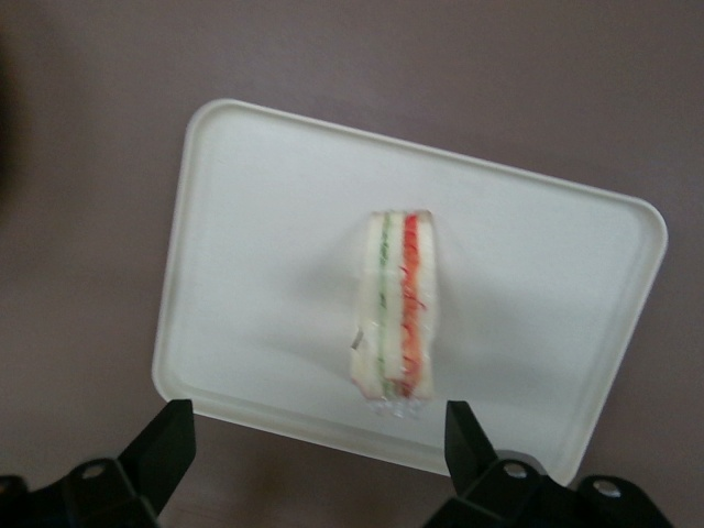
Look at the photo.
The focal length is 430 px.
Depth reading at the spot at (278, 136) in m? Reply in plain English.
The spot at (278, 136) sits about 0.334 m away.
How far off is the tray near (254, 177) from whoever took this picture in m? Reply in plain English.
Maybe 0.341 m.
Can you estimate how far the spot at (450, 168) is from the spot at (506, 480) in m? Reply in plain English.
About 0.266 m, straight-line.
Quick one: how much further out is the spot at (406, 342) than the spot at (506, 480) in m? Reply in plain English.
The spot at (406, 342) is farther by 0.221 m.
